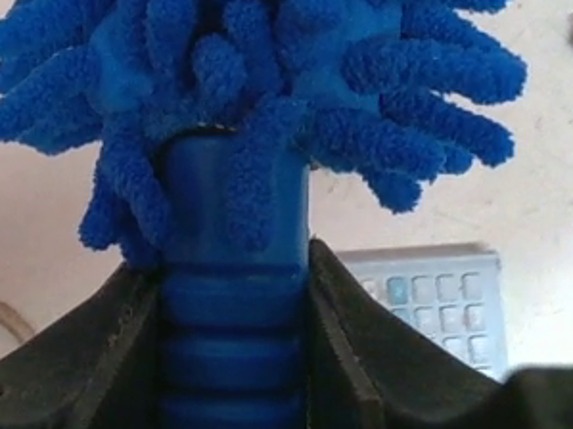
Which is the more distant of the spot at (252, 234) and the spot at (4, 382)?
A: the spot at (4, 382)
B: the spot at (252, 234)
B: the spot at (252, 234)
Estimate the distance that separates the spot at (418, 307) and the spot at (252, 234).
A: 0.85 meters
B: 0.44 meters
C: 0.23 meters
C: 0.23 meters
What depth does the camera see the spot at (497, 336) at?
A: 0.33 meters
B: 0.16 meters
A: 0.33 meters
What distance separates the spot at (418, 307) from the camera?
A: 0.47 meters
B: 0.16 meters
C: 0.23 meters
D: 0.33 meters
D: 0.33 meters
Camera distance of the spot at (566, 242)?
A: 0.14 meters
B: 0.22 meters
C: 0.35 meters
C: 0.35 meters
